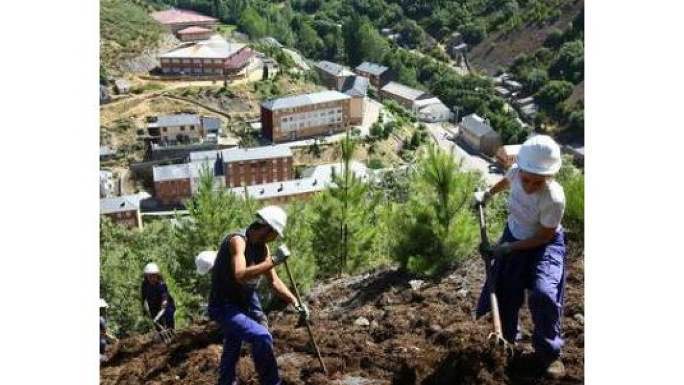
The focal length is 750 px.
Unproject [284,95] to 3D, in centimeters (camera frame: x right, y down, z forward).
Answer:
(-291, -491, 3781)

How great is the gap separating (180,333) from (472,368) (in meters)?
2.59

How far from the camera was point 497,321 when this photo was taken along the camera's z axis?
120 inches

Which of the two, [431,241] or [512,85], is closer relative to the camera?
[431,241]

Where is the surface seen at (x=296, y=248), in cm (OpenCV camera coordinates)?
(-47, 58, 767)

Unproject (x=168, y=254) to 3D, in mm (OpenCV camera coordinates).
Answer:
(-2899, 1038, 12453)

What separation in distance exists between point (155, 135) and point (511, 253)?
3165 centimetres

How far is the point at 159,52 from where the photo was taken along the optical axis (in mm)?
42688

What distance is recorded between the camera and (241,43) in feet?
150

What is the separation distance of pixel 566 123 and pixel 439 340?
14062mm

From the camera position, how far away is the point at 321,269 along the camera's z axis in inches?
324

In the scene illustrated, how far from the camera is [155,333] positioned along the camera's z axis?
205 inches

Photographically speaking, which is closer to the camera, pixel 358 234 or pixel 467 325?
pixel 467 325

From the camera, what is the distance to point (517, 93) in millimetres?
32594

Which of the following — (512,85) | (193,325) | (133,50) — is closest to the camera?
(193,325)

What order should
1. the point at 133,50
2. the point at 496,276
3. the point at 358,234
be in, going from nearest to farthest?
the point at 496,276, the point at 358,234, the point at 133,50

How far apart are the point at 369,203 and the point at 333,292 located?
2595 mm

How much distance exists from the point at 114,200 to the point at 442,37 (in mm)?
30042

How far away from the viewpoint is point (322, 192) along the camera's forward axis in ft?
26.7

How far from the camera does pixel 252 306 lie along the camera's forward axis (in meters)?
3.33

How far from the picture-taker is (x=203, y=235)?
750 centimetres

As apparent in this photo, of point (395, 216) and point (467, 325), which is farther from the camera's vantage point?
point (395, 216)

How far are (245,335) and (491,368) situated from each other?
1.04 meters
